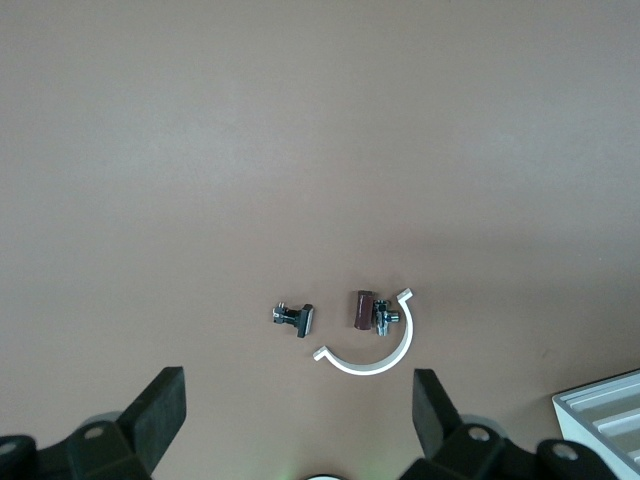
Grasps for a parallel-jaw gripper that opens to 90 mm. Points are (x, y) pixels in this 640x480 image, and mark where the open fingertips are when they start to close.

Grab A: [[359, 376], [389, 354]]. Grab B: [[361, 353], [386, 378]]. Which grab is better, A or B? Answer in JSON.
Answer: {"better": "B", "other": "finger_hits_object"}

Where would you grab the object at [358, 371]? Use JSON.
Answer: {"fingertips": [[384, 347], [402, 365]]}

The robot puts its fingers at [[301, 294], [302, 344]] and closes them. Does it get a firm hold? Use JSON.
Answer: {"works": true}

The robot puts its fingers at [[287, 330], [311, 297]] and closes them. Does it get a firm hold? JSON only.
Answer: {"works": true}

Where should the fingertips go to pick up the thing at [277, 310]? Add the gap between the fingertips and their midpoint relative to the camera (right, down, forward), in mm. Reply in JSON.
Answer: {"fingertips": [[268, 310], [318, 320]], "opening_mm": 87, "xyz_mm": [-51, 121, 659]}

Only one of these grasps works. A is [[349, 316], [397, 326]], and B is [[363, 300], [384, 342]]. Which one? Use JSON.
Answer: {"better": "A", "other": "finger_hits_object"}

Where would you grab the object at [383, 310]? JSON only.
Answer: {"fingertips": [[360, 332], [384, 292]]}

